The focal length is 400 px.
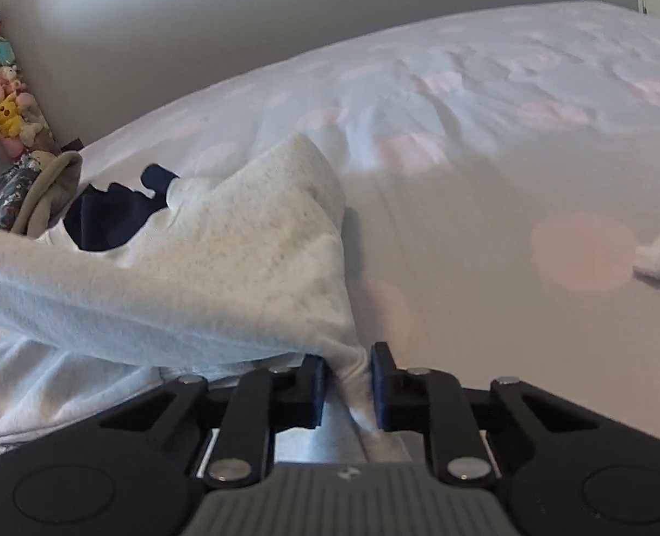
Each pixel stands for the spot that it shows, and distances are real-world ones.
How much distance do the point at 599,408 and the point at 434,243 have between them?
140 mm

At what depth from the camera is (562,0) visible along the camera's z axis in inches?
50.37

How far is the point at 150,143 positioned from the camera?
63.8 cm

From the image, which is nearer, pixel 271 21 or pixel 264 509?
pixel 264 509

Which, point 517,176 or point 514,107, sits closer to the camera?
point 517,176

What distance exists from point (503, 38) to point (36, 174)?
2.568ft

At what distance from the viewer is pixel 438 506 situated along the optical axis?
1.88 inches

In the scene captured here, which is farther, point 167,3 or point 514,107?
point 167,3

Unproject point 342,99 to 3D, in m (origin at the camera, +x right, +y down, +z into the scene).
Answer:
(0.015, -0.217, 0.489)

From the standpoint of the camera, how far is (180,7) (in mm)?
1342

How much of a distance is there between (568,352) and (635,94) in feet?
1.102

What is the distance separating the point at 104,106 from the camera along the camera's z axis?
1.590m

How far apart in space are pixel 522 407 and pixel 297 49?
1.691m

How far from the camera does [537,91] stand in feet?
1.177

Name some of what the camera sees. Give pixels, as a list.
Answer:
- white sweatshirt (228, 269)

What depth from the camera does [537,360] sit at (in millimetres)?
166

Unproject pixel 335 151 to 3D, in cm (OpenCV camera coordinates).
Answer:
(0.4, -11.1, 37.6)

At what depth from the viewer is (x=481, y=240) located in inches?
9.15
